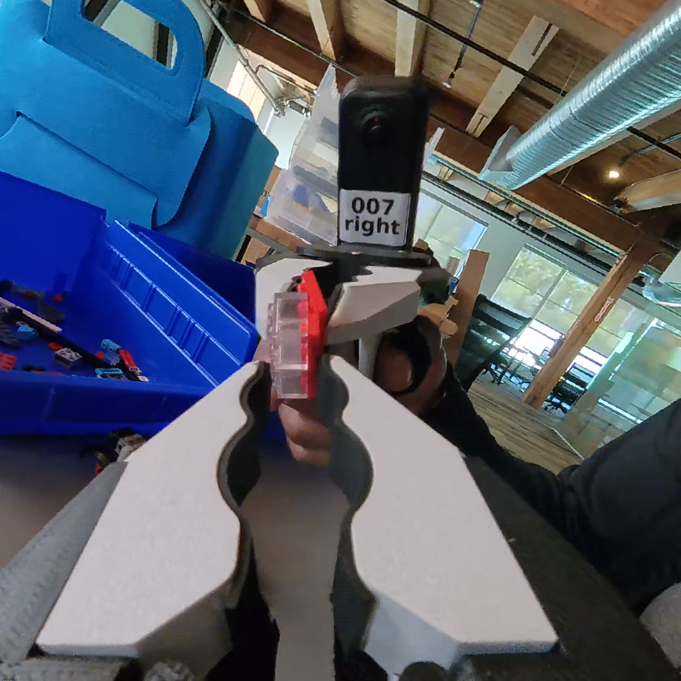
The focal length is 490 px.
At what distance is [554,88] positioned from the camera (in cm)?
511.2

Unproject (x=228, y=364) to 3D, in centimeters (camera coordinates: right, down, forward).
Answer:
(-9.1, 2.3, 38.7)

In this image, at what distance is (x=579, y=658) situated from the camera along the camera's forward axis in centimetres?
6.0

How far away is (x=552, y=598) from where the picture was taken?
0.067 m

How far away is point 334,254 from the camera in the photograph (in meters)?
0.261

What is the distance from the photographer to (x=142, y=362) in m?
0.446

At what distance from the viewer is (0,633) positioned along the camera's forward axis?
5.6 centimetres

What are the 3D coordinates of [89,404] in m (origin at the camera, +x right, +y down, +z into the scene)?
(-0.157, 0.042, 0.290)

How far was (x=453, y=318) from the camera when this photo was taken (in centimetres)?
196.6

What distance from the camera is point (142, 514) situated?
7.6 cm

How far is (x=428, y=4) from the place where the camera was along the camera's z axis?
5682 millimetres
